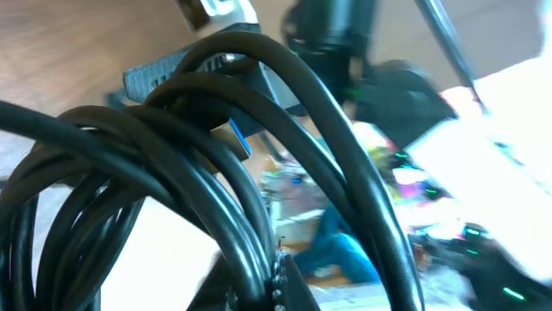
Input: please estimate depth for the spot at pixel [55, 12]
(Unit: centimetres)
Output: Roughly 42.9 centimetres.
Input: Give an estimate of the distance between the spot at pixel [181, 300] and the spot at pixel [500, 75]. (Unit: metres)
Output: Roughly 0.790 metres.
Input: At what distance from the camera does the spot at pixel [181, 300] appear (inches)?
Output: Roughly 19.2 inches.
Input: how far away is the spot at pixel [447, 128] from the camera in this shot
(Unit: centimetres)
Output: Roughly 29.6 centimetres.
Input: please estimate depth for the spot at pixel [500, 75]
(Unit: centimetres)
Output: Roughly 78.2 centimetres.
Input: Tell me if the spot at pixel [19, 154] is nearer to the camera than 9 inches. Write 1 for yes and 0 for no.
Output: 0
